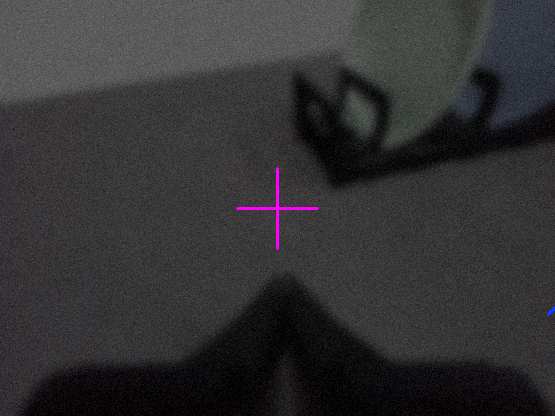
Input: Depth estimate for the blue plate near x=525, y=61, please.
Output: approx. 39.3cm
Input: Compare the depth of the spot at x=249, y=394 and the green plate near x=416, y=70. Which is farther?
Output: the green plate near x=416, y=70
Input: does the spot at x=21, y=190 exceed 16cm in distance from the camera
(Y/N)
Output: Y
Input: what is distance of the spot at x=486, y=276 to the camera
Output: approx. 26.8cm
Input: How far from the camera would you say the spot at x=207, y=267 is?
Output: approx. 29.2cm
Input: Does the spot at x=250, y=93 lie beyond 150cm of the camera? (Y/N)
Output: N
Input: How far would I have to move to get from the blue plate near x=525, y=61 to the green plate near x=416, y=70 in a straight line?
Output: approx. 11.4cm
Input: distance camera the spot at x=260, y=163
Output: approx. 41.7cm
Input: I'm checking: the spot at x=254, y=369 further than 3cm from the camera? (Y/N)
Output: Y
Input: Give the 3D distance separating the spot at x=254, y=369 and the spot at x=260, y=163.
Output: approx. 34.9cm
